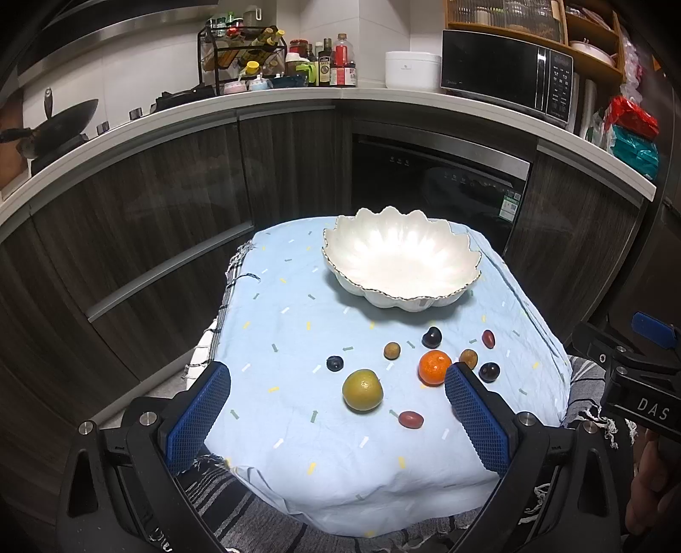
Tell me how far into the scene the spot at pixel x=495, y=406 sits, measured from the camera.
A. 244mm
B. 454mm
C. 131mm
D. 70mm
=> D
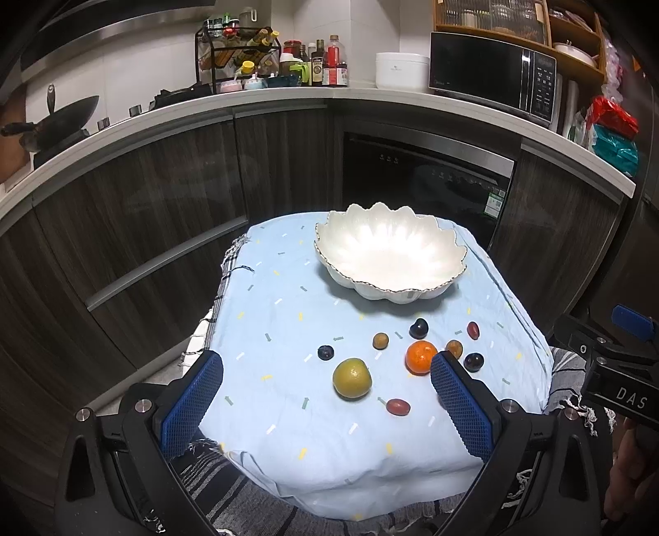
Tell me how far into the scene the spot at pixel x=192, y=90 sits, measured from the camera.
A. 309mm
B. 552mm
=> B
